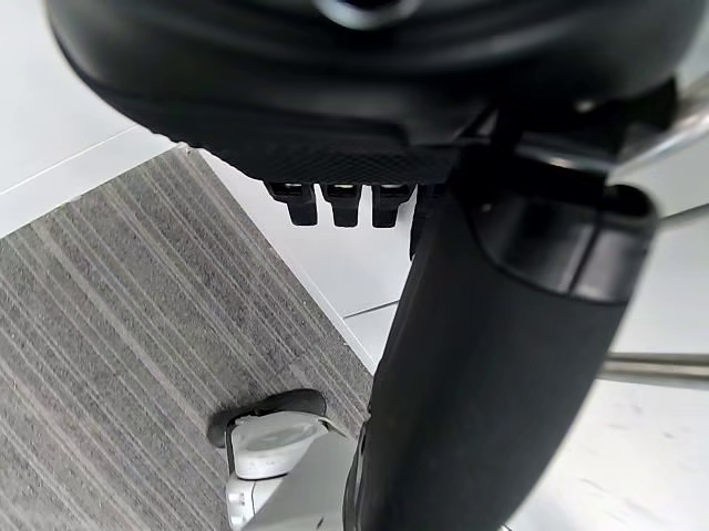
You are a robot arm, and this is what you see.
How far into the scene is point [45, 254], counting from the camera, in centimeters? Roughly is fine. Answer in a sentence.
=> In this image, the depth of point [45, 254] is roughly 50 cm.
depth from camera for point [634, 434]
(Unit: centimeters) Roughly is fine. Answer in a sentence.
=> The distance from the camera to point [634, 434] is 15 cm.
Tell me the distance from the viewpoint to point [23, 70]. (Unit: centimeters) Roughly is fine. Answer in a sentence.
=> Point [23, 70] lies at roughly 31 cm from the camera.
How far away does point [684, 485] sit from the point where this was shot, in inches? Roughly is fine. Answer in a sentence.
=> From the viewpoint of this photo, point [684, 485] is 6 in away.
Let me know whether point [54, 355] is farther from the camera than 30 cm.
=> yep
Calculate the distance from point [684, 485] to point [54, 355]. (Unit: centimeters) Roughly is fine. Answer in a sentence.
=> A string stretched from point [684, 485] to point [54, 355] would measure 71 cm.
